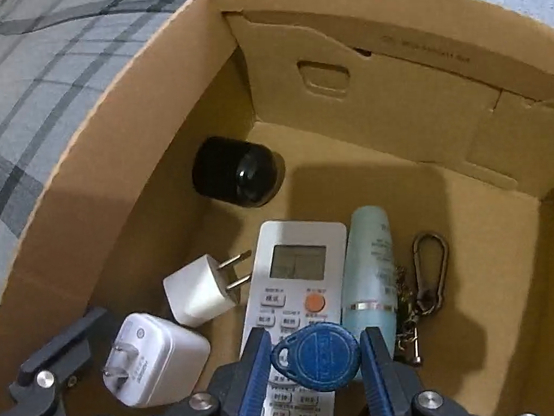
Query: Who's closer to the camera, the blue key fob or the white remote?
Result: the blue key fob
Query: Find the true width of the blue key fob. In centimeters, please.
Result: roughly 2.9 cm
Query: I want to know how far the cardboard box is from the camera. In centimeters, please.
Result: roughly 14.8 cm
